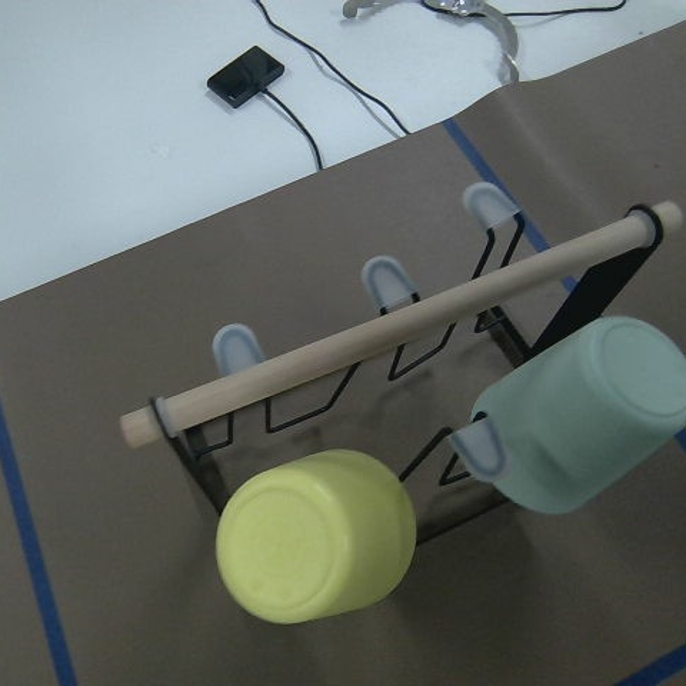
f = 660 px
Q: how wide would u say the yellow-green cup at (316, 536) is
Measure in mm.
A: 61 mm
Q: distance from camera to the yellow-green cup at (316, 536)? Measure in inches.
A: 10.0 in
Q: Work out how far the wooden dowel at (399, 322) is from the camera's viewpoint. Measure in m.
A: 0.273 m
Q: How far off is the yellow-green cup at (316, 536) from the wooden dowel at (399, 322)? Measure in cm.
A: 9.2 cm
